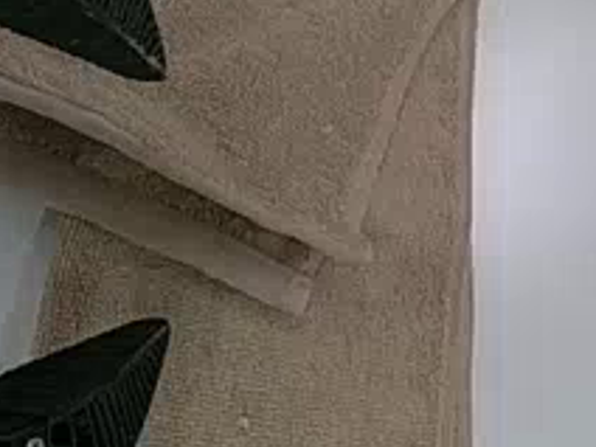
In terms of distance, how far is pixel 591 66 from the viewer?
14.10 inches

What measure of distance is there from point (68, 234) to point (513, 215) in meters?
0.202

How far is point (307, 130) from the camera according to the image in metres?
0.259

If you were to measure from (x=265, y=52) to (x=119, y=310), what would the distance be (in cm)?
11.9

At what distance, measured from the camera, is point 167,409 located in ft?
0.716

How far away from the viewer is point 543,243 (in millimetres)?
303

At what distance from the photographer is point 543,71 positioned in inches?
13.40

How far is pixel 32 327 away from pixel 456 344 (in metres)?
0.163

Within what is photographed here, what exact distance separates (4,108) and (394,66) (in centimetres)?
16.1

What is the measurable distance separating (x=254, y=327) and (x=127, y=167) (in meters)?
0.075

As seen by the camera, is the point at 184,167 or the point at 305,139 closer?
the point at 184,167

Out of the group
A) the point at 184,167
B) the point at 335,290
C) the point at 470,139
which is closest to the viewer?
the point at 184,167

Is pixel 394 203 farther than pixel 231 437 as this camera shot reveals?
Yes

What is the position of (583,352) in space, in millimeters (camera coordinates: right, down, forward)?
(144, 66, 292)

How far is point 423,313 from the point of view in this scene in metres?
0.261

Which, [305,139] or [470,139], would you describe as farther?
[470,139]

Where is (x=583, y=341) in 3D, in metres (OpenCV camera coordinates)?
(0.145, 0.061, 0.294)

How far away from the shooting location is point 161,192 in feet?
0.771

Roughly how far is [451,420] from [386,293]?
59 mm

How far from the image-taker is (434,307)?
263 mm

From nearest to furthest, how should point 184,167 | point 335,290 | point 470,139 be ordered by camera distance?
1. point 184,167
2. point 335,290
3. point 470,139

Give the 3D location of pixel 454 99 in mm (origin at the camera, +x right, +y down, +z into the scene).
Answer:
(78, -62, 295)

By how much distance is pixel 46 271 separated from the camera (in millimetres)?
221
